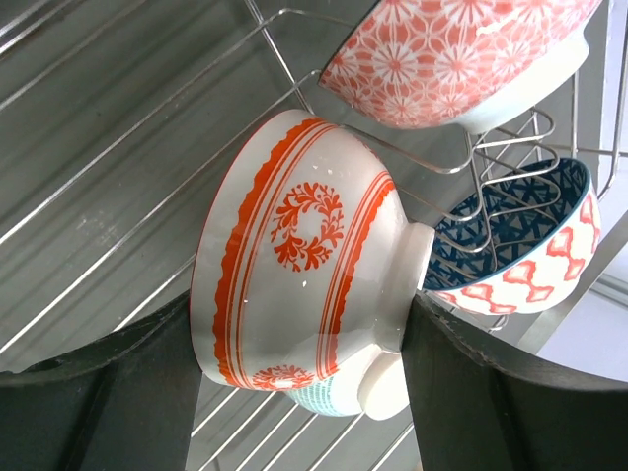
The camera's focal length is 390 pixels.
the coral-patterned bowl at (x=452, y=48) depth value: 111 mm
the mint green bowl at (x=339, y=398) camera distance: 221 mm
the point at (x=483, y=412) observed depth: 70 mm
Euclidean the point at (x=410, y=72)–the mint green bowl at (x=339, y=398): 176 mm
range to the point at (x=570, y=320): 642 mm
